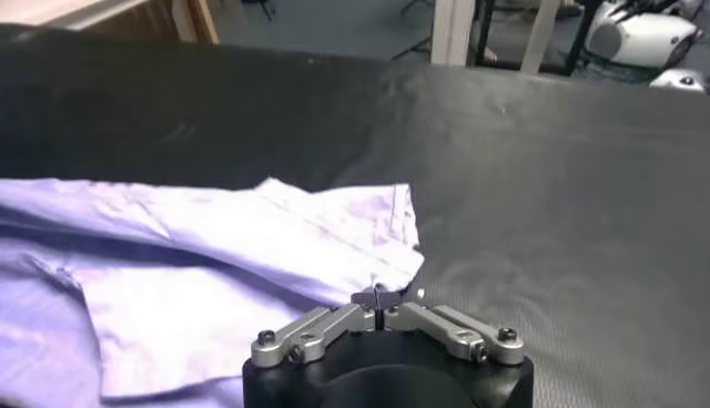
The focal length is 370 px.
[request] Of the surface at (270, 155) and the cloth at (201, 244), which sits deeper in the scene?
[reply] It would be the surface at (270, 155).
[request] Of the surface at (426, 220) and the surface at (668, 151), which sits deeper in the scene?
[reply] It would be the surface at (668, 151).
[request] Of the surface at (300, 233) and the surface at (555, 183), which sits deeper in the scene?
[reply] It would be the surface at (555, 183).
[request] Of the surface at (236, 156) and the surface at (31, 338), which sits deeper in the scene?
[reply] It would be the surface at (236, 156).
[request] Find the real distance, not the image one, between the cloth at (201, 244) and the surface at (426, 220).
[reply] Just about 183 mm.
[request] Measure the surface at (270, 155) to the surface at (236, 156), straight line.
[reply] Looks like 36 mm.
